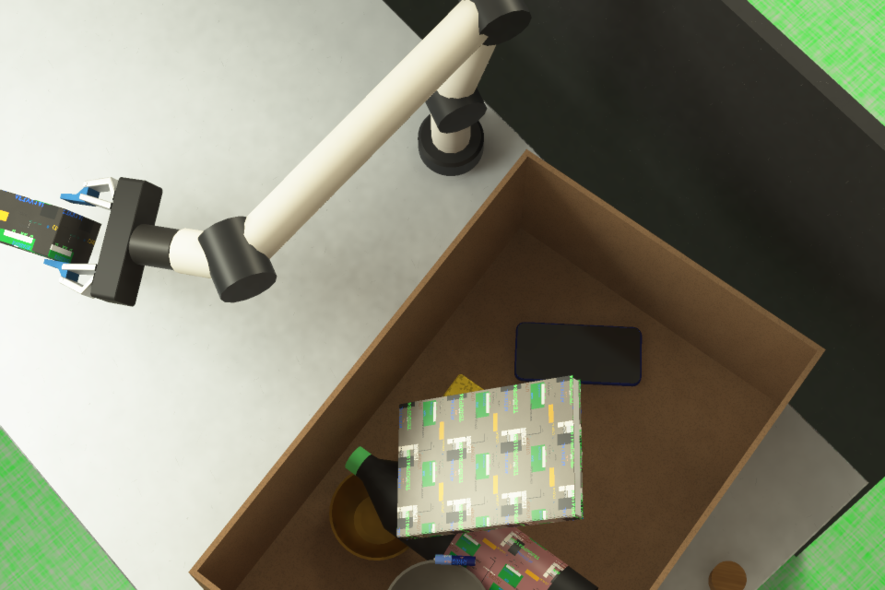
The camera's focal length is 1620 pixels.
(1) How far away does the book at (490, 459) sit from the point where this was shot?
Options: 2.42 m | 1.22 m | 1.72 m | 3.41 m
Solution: 1.72 m
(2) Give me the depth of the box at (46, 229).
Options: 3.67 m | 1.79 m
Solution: 1.79 m
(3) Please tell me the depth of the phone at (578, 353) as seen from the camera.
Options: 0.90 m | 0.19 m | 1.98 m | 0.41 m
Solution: 1.98 m
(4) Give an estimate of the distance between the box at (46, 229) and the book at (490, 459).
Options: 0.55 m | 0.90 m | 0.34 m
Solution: 0.55 m
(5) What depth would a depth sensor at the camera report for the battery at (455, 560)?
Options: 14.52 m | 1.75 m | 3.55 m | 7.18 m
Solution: 1.75 m
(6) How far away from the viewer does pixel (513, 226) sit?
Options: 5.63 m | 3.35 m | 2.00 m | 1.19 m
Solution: 2.00 m
